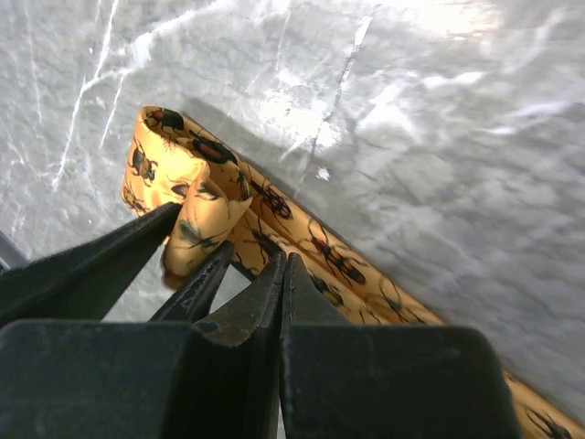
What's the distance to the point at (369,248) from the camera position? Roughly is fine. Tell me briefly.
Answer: About 0.16 m.
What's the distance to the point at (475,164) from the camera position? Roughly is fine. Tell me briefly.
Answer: About 0.12 m.
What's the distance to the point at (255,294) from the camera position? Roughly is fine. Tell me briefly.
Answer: About 0.10 m.
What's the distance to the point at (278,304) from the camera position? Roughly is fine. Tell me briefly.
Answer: About 0.09 m.
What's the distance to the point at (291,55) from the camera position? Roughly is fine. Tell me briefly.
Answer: About 0.15 m.
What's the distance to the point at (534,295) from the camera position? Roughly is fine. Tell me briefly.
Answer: About 0.13 m.
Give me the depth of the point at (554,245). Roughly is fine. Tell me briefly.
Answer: 0.12 m, roughly.
